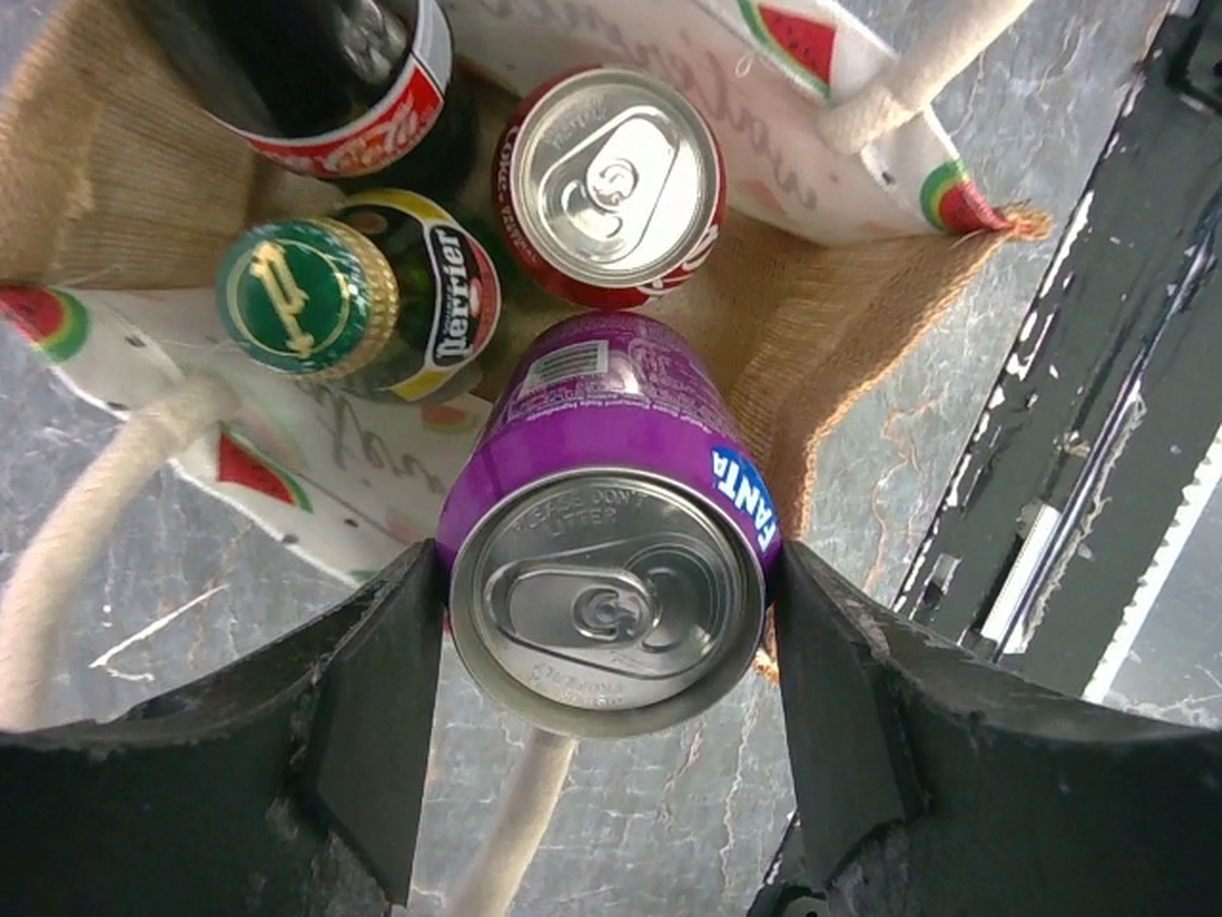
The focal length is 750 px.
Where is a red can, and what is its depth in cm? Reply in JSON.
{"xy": [608, 180], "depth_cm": 18.8}
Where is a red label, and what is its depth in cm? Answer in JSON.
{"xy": [367, 144], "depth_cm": 16.6}
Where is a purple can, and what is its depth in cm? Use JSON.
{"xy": [608, 533], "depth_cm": 12.5}
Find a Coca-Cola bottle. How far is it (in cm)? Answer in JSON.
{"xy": [346, 90], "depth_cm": 14.6}
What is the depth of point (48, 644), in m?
0.137
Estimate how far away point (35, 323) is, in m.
0.153
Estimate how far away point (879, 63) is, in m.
0.160
